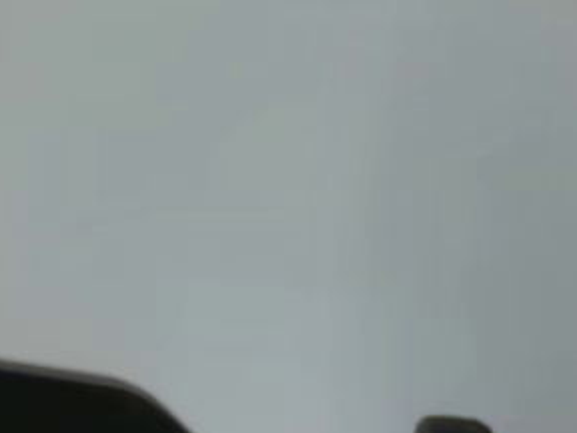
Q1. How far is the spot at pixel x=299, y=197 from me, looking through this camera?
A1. 496 mm

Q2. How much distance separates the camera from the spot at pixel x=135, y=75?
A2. 517 mm

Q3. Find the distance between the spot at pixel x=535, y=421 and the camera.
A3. 462 mm

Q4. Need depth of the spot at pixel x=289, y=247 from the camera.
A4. 489 mm

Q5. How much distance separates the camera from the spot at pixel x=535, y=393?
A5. 466 mm

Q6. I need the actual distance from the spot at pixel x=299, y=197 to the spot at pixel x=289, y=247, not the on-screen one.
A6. 22 mm

